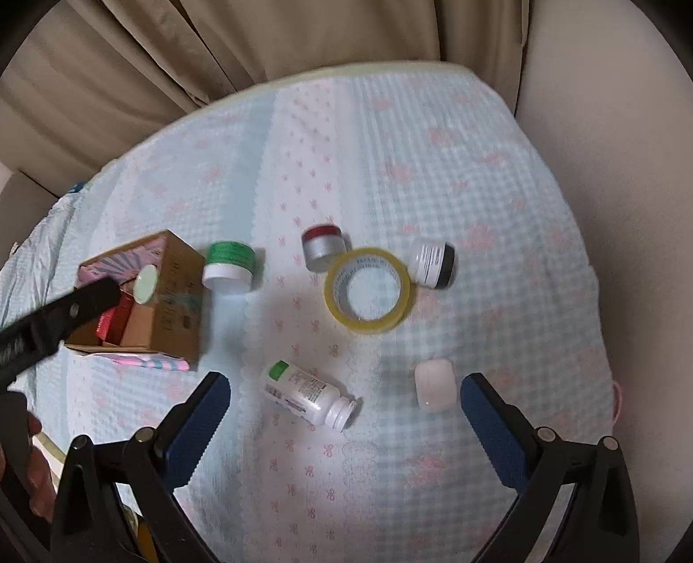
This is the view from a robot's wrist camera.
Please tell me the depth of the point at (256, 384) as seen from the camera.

About 304mm.

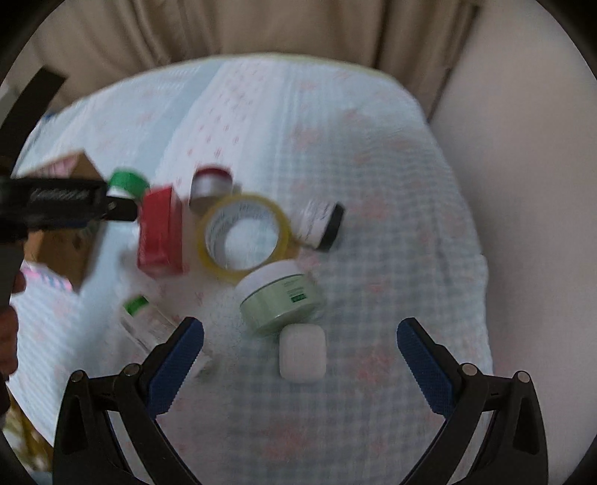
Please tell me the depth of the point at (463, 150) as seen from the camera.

About 429mm.

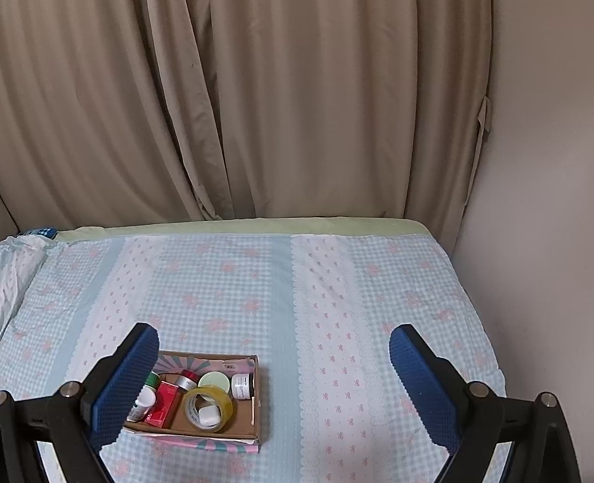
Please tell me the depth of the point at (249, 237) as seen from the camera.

About 894mm.

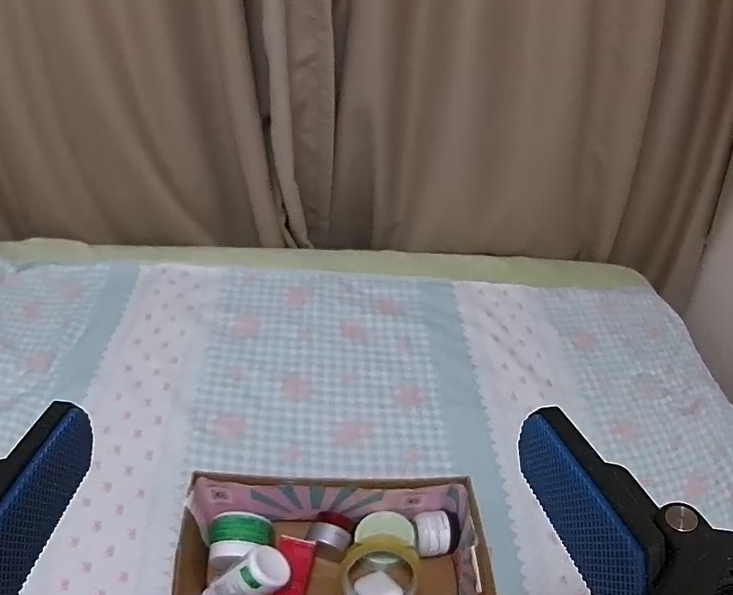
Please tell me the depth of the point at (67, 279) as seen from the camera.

About 837mm.

